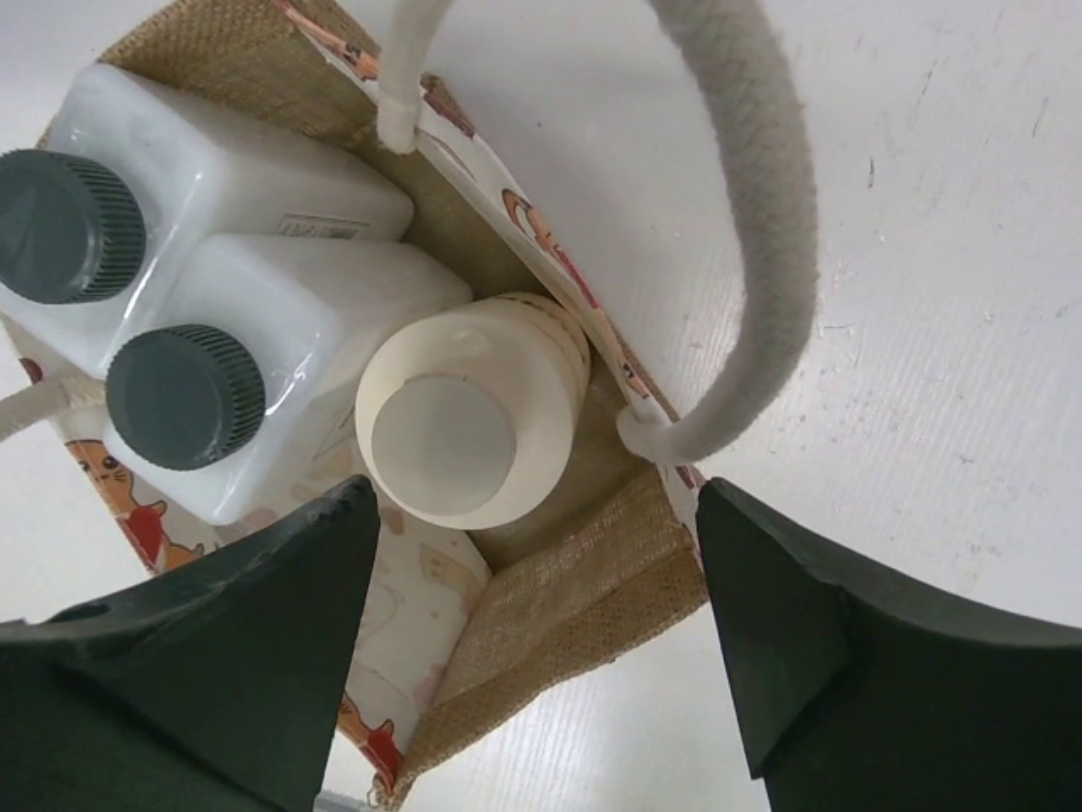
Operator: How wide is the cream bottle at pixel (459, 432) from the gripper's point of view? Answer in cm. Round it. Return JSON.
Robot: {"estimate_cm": 7}
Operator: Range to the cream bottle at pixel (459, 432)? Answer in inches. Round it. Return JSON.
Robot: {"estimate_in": 7}
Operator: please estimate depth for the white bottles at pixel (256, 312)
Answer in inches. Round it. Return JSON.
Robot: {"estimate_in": 7}
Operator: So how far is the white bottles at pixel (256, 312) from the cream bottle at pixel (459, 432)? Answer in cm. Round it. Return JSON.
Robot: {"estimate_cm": 6}
